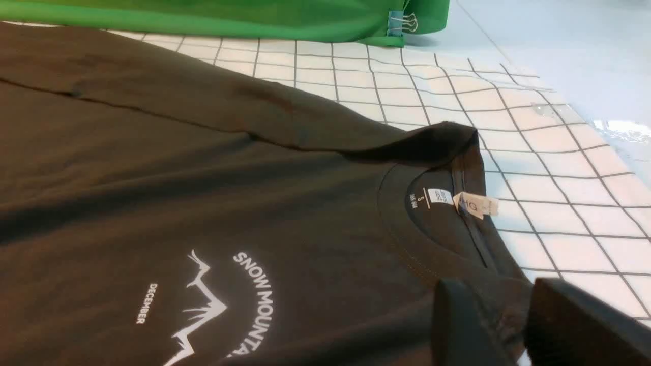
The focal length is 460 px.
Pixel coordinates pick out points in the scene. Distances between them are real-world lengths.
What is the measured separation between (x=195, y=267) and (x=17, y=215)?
12.6 cm

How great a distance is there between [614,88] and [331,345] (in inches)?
21.94

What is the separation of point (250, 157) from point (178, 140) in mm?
65

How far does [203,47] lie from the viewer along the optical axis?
56.0 centimetres

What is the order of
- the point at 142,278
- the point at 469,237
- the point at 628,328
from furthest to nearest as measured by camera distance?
the point at 469,237, the point at 142,278, the point at 628,328

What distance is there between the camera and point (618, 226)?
373mm

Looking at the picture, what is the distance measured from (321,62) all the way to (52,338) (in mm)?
422

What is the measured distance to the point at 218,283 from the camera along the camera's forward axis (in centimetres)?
28.3

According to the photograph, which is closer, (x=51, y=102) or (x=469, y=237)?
(x=469, y=237)

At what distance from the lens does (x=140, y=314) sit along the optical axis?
0.260 metres

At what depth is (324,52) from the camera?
0.591 m

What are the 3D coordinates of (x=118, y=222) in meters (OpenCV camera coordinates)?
(-0.145, 0.021, 0.313)

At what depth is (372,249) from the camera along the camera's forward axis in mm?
322

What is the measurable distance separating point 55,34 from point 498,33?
0.608 meters

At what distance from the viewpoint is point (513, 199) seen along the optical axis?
1.272 ft

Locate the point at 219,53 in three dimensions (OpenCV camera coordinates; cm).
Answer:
(-13.7, -16.5, 55.2)

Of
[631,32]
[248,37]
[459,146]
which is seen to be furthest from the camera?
[631,32]

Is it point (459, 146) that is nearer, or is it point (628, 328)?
point (628, 328)

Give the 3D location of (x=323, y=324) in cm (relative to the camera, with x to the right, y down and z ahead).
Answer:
(-0.6, 7.7, 26.9)

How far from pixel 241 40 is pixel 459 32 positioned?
341 millimetres

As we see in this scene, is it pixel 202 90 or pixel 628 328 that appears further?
pixel 202 90

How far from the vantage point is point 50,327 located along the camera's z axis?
0.810ft

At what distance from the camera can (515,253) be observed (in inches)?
13.26
